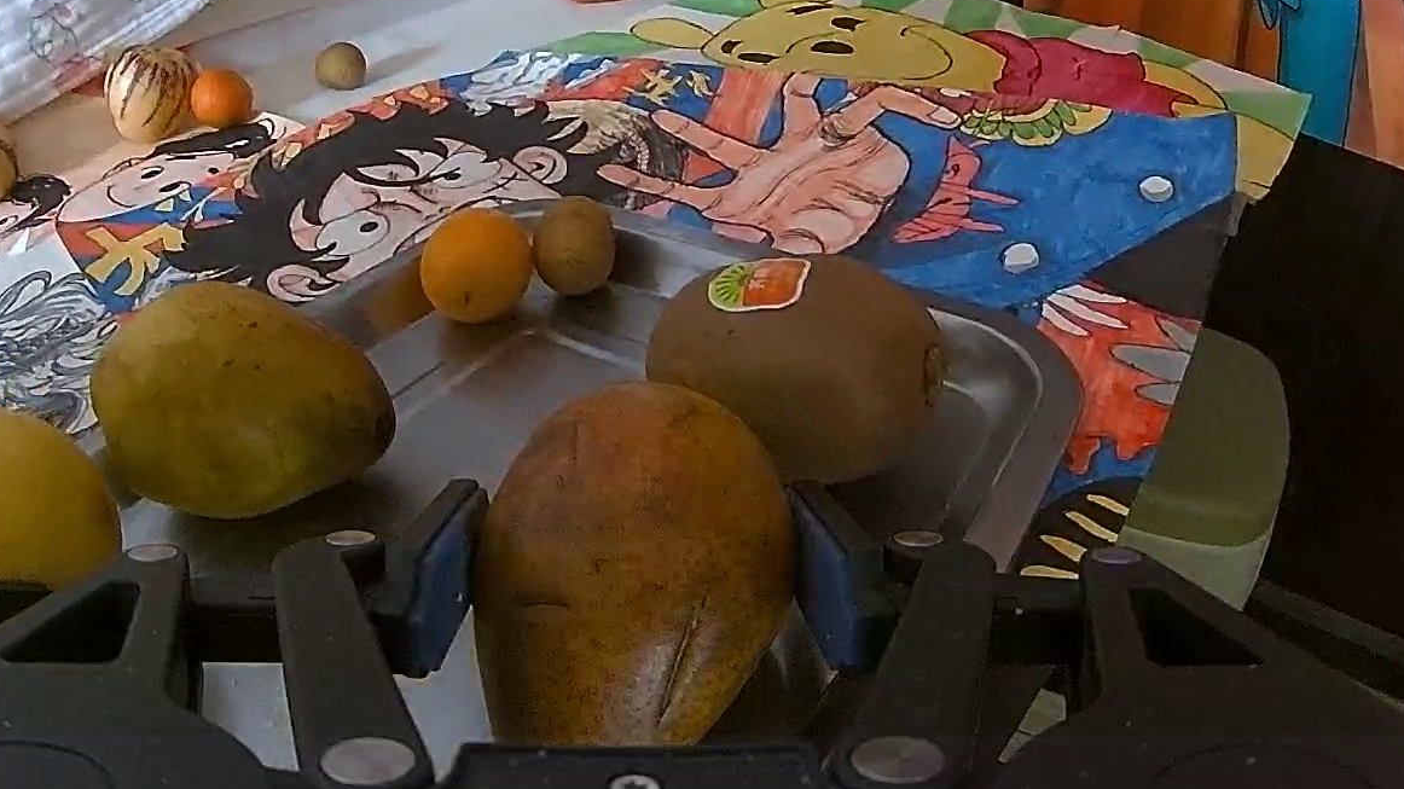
Prompt: If a portrait-mode effect kept the foreground crisp and blurred the background, which of the striped melon or the mango would end up blurrier?
Response: The striped melon

Prompt: Reading the image from its top edge downward, does the mango come before the small brown fruit located at (x=575, y=243)?
Response: No

Prompt: Suppose we store range-from-camera for the striped melon and the small brown fruit located at (x=575, y=243). Which gets the maximum of the two ranges, the striped melon or the small brown fruit located at (x=575, y=243)?
Response: The striped melon

Prompt: To swap the mango and the small brown fruit located at (x=575, y=243), which way should someone at the camera slide the small brown fruit located at (x=575, y=243), left or right?
Response: Left

Prompt: If the small round fruit located at (x=340, y=63) were dragged vertically to the bottom of the photo, would the bottom-right quarter contain it?
Response: No

Prompt: Moving from the small round fruit located at (x=340, y=63) to the brown-yellow pear, does the horizontal pixel coordinate increase?
Response: Yes

